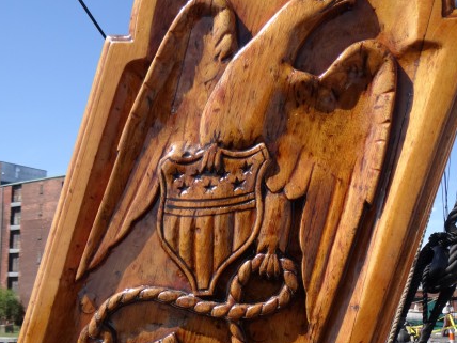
Q1. Do you know how wide the carved shield seen at (210,212) is? Roughly is fine. Spell it out.
A1. Thirteen centimetres

Q2. I'd like the real length of the carved shield seen at (210,212), please. Roughly is fine. Spell it out.
A2. Nineteen centimetres

Q3. How far is the wooden eagle carving from me, looking through this camera? Roughly is fine. Spell it out.
A3. Ninety-two centimetres

